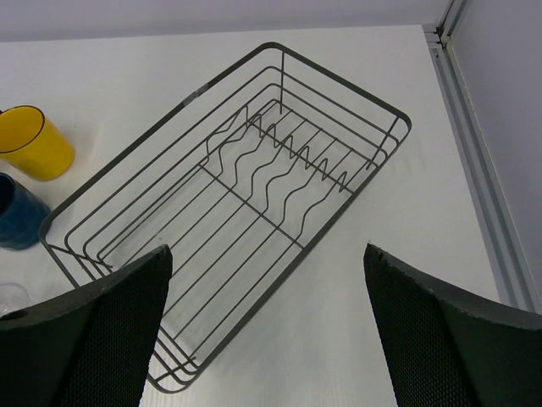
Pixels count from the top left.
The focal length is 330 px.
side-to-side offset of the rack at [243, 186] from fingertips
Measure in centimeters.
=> left 3.5 centimeters
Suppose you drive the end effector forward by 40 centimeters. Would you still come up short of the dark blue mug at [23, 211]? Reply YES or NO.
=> NO
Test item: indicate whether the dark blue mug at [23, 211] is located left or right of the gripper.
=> left
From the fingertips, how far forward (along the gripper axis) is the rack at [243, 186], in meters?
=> 0.262 meters
